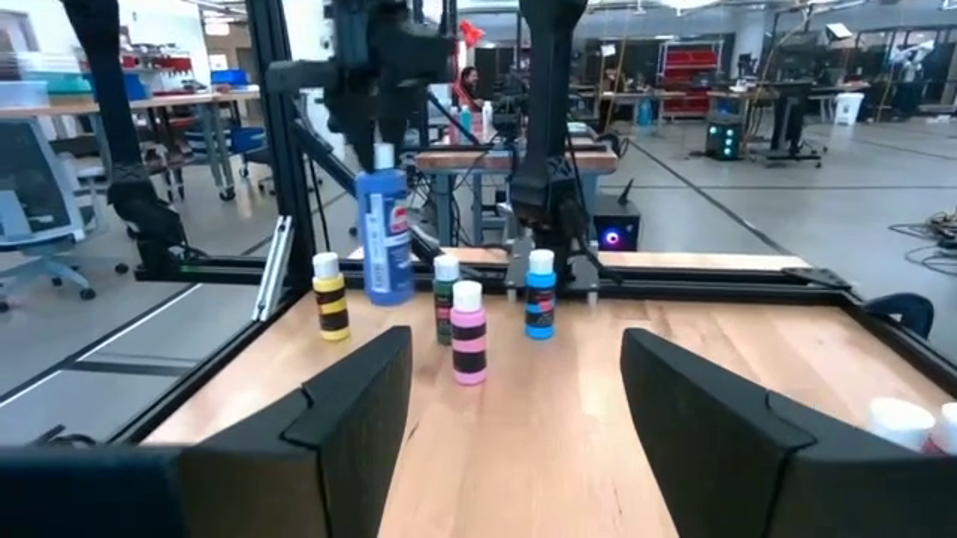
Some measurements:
Q1. How far does the blue paint bottle at (380, 186) sit from the gripper fingertips? Reply in plain English.
A1. Right now, the blue paint bottle at (380, 186) is 0.38 meters from the gripper tips.

Q2. How far does the TCP still need to travel forward to reach the level of the pink bottle at (467, 316)? Reply in plain English.
A2. The fingertips would draw even with the pink bottle at (467, 316) after a forward move of 0.31 meters.

Q3. Left or right: where is the pink bottle at (467, 316) relative to the jaws? Reply in plain English.
A3. Aligning the TCP with the pink bottle at (467, 316) requires a shift to the left.

